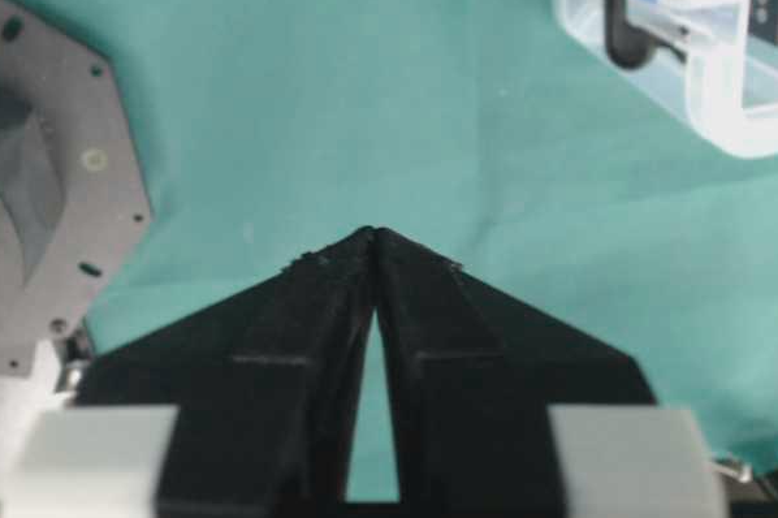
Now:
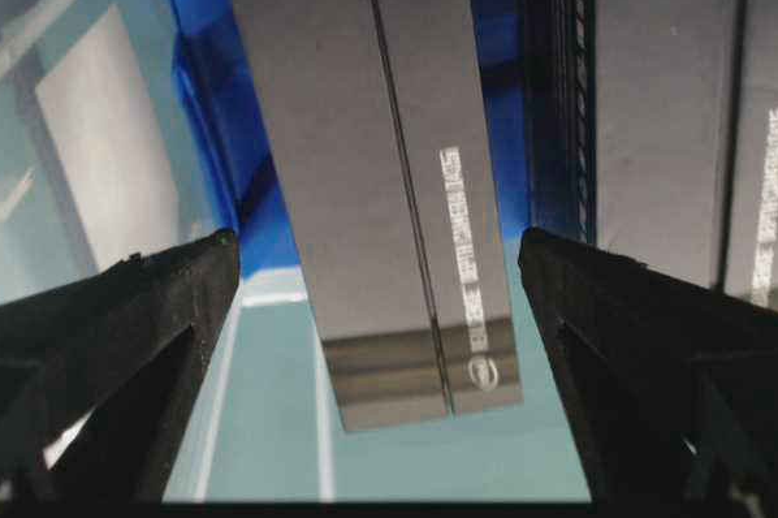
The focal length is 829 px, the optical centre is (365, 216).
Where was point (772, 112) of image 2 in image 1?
out of view
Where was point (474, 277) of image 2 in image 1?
out of view
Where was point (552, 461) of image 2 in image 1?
out of view
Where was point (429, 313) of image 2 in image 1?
out of view
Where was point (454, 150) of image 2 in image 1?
out of view
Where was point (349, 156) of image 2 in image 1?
out of view
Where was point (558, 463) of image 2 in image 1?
out of view
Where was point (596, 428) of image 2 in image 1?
on the gripper
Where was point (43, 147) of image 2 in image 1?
out of view
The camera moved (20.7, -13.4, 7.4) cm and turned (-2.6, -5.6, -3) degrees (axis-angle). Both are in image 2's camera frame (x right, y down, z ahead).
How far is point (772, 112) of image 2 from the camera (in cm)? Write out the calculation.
Same point in image 1: out of view, so can't triangulate
Depth by eye ≈ 19.4 cm
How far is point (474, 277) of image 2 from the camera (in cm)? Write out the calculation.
Same point in image 1: out of view, so can't triangulate
Depth by eye ≈ 21.2 cm
